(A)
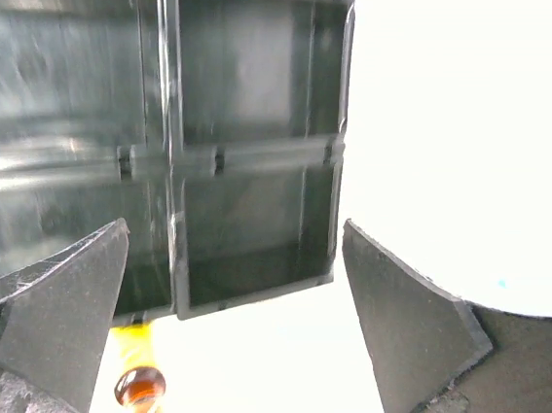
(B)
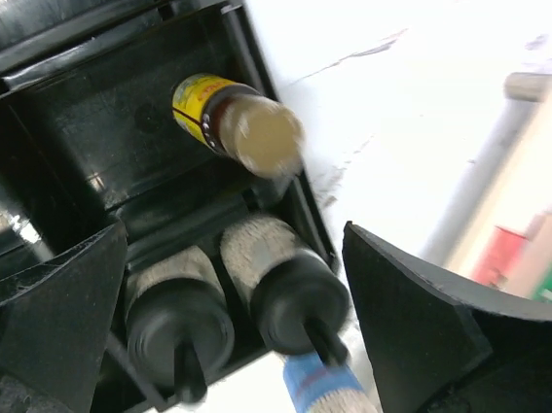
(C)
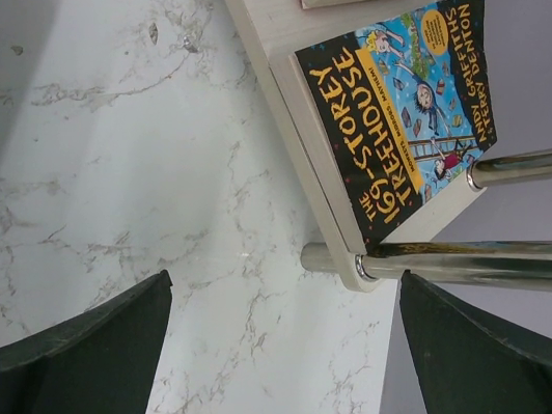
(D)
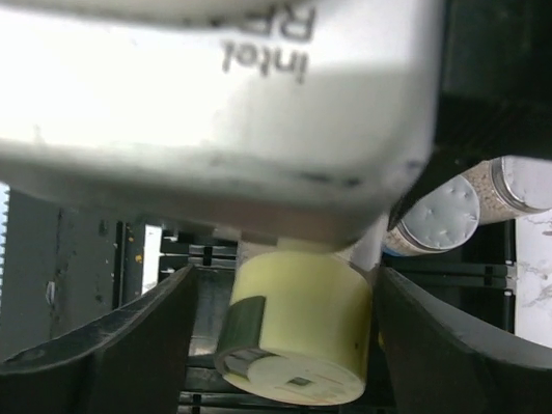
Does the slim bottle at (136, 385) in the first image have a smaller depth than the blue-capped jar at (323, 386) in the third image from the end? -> Yes
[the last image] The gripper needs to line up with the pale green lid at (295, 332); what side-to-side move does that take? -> Right 0.3 centimetres
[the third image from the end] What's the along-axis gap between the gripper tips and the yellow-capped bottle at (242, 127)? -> About 2.6 centimetres
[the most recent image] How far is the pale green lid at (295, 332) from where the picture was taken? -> About 11.4 centimetres
